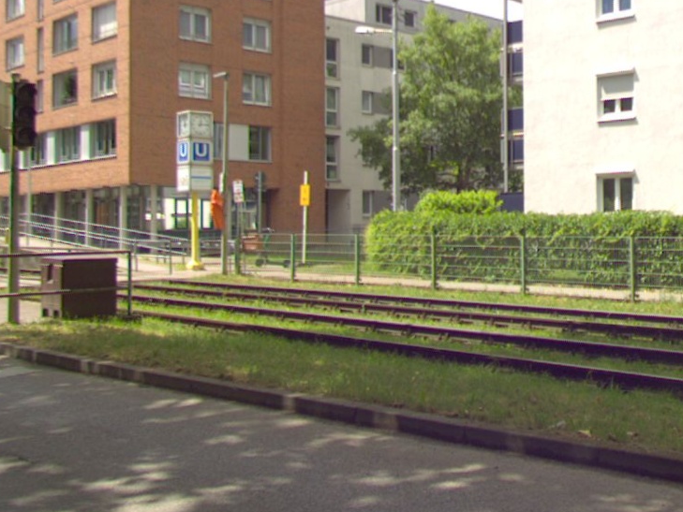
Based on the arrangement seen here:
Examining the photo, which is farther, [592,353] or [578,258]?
[578,258]

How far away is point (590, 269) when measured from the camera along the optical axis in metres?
18.3

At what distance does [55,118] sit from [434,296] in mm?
38239

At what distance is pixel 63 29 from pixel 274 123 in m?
12.4

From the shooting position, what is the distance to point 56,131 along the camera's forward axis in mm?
52814

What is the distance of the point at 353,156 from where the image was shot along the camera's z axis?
55.3 m

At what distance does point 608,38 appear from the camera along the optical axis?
983 inches

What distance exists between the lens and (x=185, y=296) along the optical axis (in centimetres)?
2039

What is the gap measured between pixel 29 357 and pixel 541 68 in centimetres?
1977

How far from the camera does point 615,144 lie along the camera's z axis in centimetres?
2492

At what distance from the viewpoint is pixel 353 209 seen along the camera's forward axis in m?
55.4

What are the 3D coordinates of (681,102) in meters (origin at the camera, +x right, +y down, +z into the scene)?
(8.89, -3.90, 23.34)

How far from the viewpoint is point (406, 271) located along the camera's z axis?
2317cm

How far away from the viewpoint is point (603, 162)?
25.2m

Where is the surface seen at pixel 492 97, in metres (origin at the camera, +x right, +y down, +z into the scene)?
(7.50, -7.66, 45.90)

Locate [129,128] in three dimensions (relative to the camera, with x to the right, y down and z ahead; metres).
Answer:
(-9.64, -5.84, 45.87)

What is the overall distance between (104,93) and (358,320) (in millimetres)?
37505

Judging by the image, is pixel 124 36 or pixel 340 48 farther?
pixel 340 48

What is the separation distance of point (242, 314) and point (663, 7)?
48.7 ft

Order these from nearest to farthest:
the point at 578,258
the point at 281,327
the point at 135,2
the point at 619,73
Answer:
the point at 281,327, the point at 578,258, the point at 619,73, the point at 135,2

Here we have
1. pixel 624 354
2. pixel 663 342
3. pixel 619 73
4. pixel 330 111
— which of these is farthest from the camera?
pixel 330 111

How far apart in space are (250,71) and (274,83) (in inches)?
61.4

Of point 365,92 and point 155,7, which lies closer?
point 155,7
